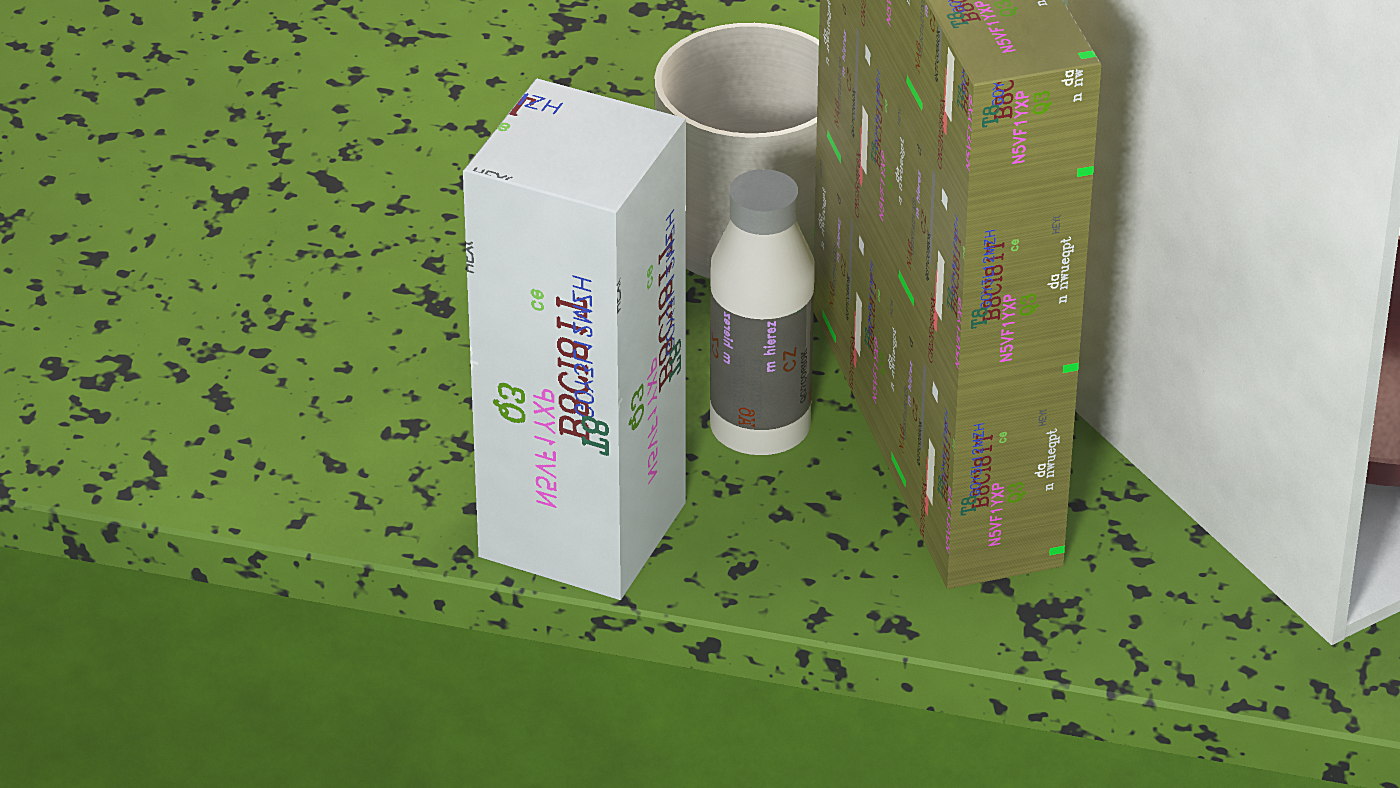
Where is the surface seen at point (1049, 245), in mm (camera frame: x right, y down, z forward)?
(143, -61, 1808)

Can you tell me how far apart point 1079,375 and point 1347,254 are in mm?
242

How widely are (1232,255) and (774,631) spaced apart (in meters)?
0.255

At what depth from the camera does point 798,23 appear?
7.354 feet

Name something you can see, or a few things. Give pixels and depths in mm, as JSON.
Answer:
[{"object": "box", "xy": [959, 259], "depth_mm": 1808}]

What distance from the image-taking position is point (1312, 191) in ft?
5.846

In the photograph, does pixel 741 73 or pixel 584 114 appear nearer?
pixel 584 114

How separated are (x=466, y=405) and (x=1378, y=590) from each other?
1.383 feet

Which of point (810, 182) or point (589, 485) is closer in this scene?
point (589, 485)

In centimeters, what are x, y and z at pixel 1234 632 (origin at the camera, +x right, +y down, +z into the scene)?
(23.1, 10.3, 190.1)

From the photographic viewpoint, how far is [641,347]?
1.849 metres

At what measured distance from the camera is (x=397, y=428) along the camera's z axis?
200.1 centimetres

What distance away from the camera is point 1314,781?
9.444ft

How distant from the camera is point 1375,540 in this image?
76.18 inches

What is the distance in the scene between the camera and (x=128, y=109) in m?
2.184

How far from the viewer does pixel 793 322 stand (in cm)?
194.3

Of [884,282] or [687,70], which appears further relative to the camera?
[687,70]

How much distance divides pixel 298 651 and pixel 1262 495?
1.194 m
